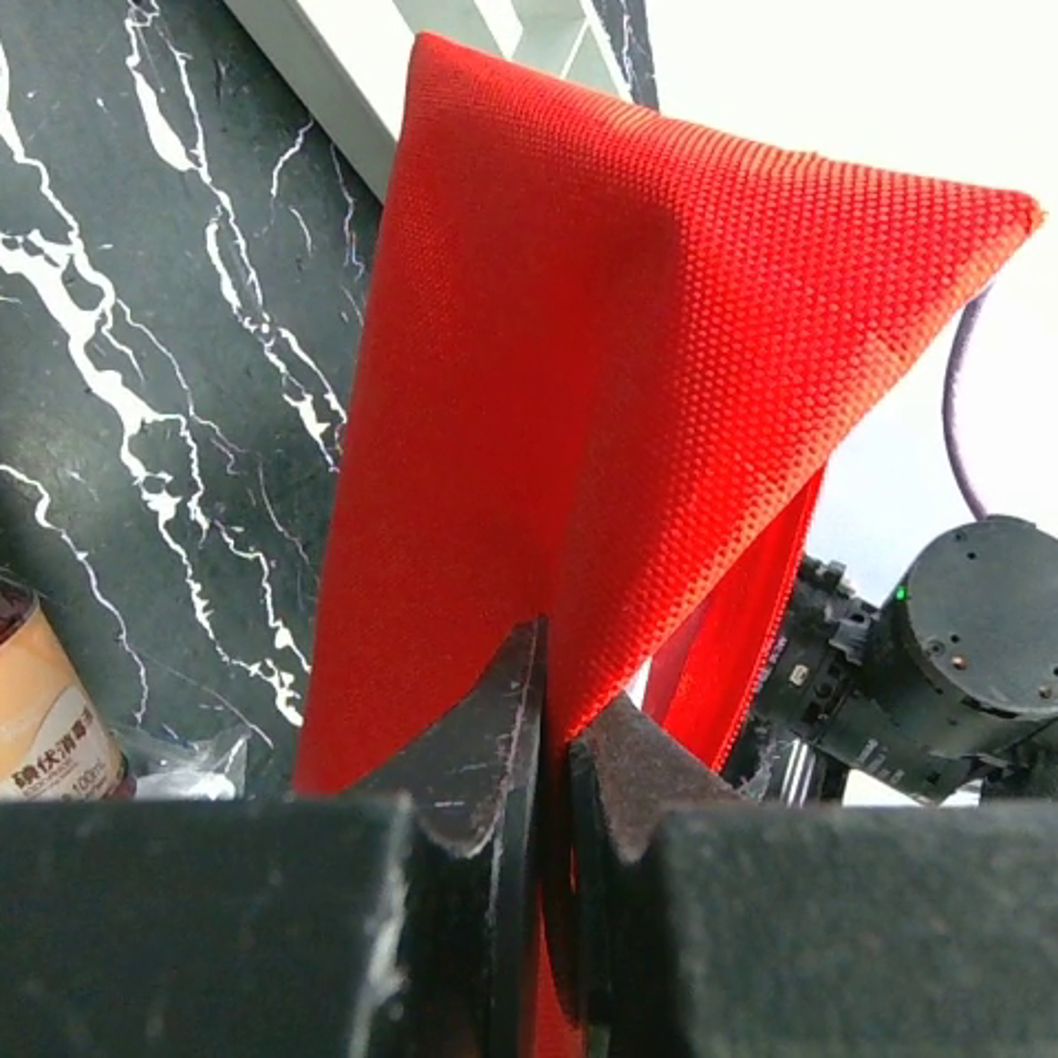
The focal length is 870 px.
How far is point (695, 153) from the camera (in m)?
0.106
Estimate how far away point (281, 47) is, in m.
0.265
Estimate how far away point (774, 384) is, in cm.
9.2
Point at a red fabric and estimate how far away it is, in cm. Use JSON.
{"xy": [638, 314], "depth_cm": 10.4}
